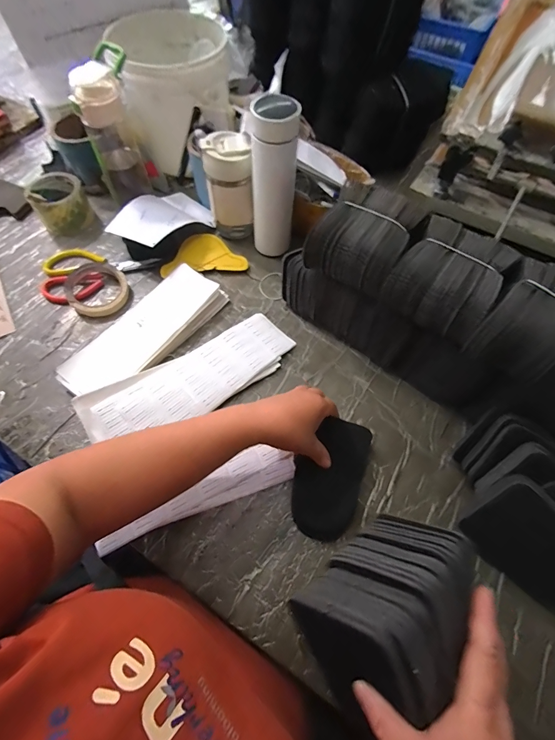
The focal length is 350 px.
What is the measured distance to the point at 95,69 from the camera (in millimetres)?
542

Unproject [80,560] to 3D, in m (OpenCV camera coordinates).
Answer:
(-0.253, 0.244, 0.446)

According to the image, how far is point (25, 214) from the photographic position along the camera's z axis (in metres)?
0.656

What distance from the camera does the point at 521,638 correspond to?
1.215 ft

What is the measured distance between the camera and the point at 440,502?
1.436 feet

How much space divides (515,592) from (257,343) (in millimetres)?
439

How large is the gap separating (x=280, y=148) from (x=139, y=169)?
11.71 inches

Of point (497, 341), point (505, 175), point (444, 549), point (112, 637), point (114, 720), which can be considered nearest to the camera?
point (114, 720)

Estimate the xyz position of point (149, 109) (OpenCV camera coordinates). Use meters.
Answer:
(-0.227, -0.462, 0.617)

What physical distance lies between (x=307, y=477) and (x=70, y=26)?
845 mm

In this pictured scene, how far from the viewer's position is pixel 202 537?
0.412 metres

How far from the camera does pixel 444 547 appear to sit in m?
0.274

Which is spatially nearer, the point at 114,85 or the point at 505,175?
the point at 114,85

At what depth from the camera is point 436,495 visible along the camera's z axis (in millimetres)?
442

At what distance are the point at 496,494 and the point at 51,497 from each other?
448 mm

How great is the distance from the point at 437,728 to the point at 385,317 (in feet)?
1.264

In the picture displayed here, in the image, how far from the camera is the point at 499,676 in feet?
0.789

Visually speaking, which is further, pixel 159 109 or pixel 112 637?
pixel 159 109

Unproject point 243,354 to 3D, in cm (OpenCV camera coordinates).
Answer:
(-5.1, -2.3, 51.6)

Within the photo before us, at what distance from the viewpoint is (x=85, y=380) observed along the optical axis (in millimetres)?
475

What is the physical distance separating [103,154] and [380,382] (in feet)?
2.042

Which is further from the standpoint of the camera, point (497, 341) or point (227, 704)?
point (497, 341)

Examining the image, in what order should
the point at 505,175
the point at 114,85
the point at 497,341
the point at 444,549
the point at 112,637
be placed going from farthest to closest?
the point at 505,175
the point at 114,85
the point at 497,341
the point at 444,549
the point at 112,637
